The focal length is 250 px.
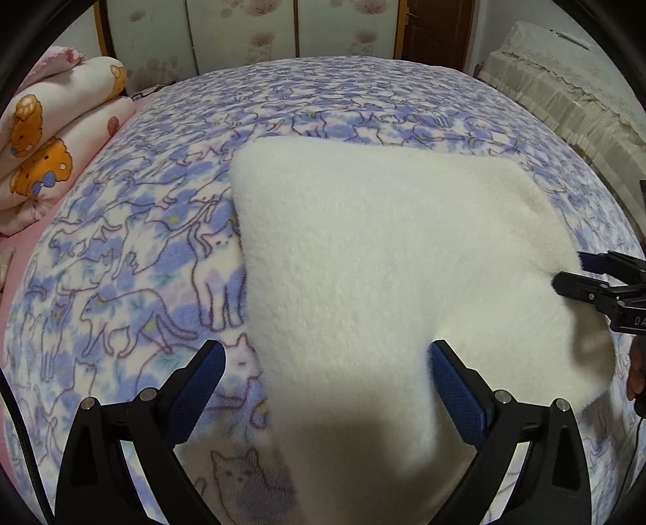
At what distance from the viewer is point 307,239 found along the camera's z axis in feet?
0.42

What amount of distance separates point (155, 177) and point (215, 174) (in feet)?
0.37

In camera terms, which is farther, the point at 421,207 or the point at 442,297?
the point at 421,207

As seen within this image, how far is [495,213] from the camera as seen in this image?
16.9 centimetres

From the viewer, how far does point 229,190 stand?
0.873 feet

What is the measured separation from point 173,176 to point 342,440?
369 mm

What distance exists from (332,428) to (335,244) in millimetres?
88

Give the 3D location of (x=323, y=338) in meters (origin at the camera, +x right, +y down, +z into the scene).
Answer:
(0.001, 0.028, 0.106)

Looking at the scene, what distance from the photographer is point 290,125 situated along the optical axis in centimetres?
35.8

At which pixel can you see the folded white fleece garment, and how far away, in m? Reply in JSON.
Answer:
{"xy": [384, 258], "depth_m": 0.126}

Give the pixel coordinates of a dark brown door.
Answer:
(436,32)

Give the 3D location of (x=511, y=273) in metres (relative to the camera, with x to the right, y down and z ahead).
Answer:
(0.136, 0.000, 0.140)

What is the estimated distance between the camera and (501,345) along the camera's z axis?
0.371 feet

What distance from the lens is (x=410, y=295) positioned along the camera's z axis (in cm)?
11.8

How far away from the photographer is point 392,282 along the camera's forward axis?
11.9 centimetres

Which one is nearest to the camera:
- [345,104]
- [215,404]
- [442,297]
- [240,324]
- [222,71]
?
[442,297]

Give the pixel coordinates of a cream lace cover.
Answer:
[565, 96]

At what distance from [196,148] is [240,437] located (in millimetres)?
405

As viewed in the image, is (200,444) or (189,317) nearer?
(200,444)

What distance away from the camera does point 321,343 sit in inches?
4.14
